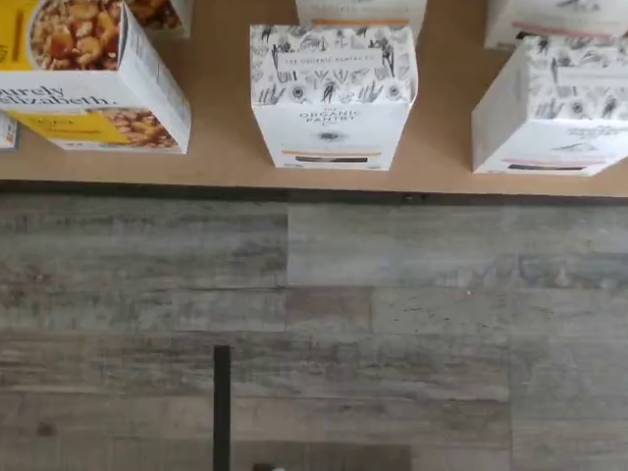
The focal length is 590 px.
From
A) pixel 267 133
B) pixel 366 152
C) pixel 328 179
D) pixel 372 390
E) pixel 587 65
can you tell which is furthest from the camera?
pixel 372 390

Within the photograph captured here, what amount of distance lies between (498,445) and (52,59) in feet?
1.841

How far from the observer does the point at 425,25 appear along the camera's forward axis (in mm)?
637

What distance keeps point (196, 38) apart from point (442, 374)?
0.451 meters

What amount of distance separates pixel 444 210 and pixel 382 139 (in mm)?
196

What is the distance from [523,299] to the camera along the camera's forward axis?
0.663 meters

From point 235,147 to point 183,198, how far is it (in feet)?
0.360

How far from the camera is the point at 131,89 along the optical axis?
17.91 inches

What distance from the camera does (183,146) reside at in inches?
23.91

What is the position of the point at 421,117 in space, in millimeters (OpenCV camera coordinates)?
(104, -135, 621)

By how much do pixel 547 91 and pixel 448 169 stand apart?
0.607ft

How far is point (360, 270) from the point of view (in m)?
0.674

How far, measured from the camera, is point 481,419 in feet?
2.121

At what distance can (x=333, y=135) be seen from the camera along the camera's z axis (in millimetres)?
503

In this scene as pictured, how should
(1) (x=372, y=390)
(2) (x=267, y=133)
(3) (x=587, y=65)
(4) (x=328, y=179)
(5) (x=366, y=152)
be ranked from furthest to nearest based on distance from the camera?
(1) (x=372, y=390), (4) (x=328, y=179), (5) (x=366, y=152), (2) (x=267, y=133), (3) (x=587, y=65)

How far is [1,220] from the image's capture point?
2.272 ft

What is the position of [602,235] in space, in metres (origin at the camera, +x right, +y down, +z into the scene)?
(0.316, -0.012, 0.671)

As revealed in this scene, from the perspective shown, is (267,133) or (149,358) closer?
(267,133)

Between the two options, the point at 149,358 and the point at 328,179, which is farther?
the point at 149,358

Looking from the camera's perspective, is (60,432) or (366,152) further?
(60,432)

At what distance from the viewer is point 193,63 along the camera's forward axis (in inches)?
24.93

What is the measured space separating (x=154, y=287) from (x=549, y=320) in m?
0.446

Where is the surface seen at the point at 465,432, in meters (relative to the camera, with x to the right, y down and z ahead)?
(0.155, 0.202, 0.645)
